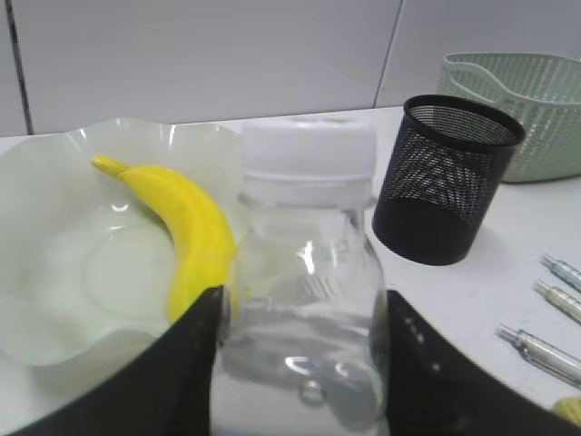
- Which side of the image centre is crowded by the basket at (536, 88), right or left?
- right
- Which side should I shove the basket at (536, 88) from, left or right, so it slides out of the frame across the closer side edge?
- left
